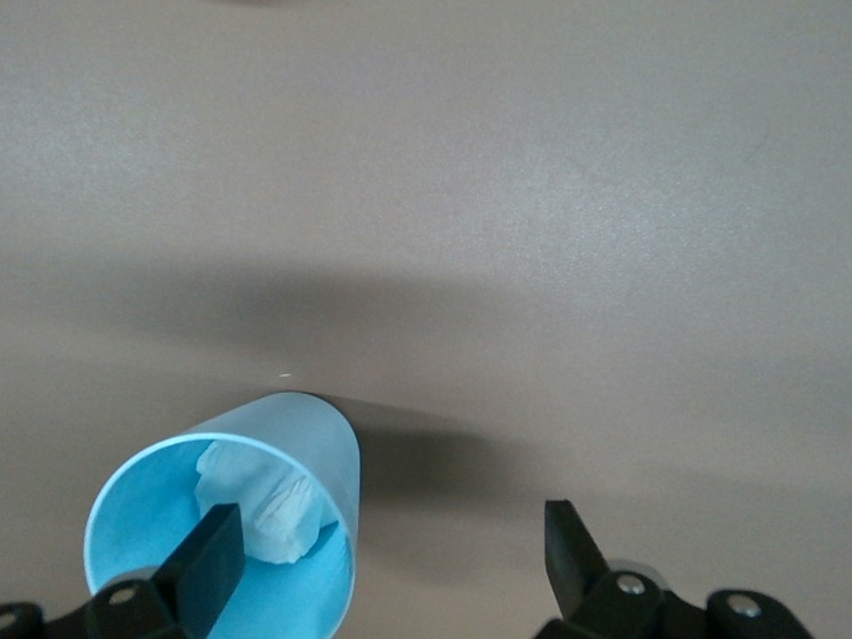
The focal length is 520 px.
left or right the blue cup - left
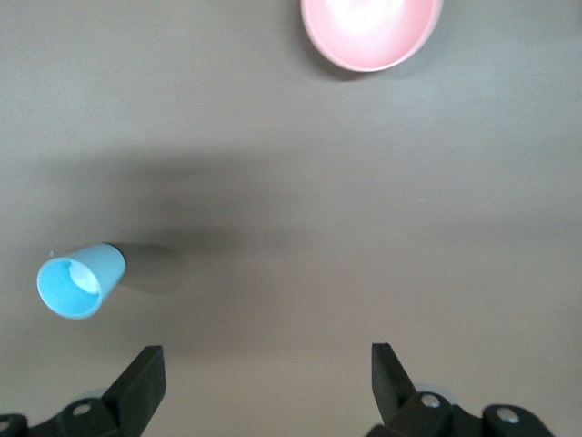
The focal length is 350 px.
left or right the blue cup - left
